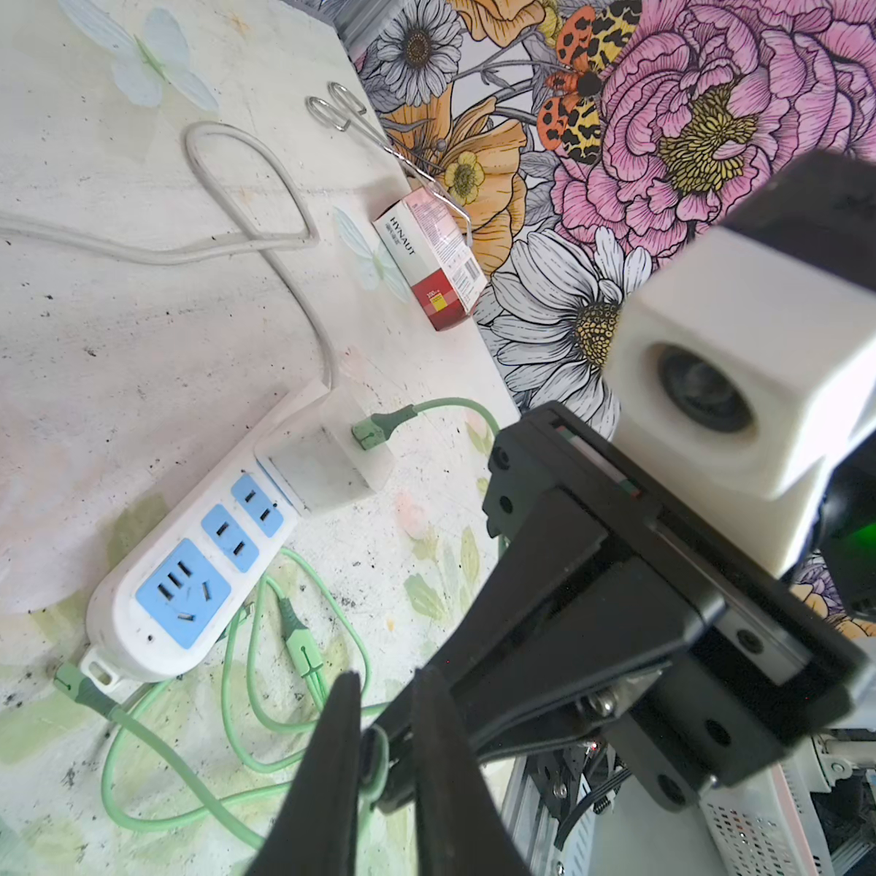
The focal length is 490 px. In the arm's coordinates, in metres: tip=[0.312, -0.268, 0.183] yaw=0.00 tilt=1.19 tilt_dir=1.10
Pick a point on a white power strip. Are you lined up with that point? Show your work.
White power strip: at (163, 606)
Spot straight below the gripper: (61, 709)
Offset right in the image ≈ 0.021 m
Offset up in the image ≈ 0.037 m
Image right, in the arm's axes = (cos(yaw), sin(yaw)) = (cos(0.00), sin(0.00)) = (1.000, 0.000)
Image up, in the arm's axes = (-sin(yaw), cos(yaw)) = (0.000, 1.000)
Move = offset right × image right + offset up × image up = 0.021 × (1.000, 0.000) + 0.037 × (0.000, 1.000) = (0.021, 0.037) m
Goal = tip + move = (0.312, -0.268) + (0.021, 0.037) = (0.333, -0.231) m
Length of the move = √(0.021² + 0.037²) = 0.043 m
Lined up (within 0.02 m)? 0.043 ≥ 0.02, so no
